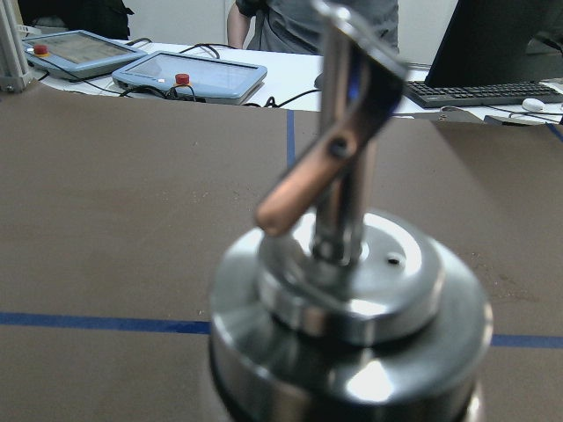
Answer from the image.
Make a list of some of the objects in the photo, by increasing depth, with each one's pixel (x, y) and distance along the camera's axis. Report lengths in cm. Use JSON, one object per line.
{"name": "metal cylinder with lever", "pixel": [332, 309], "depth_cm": 13.5}
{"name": "black computer monitor", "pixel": [485, 42], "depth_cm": 62.4}
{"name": "black keyboard", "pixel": [425, 96], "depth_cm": 96.7}
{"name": "white computer mouse", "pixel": [530, 104], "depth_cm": 98.6}

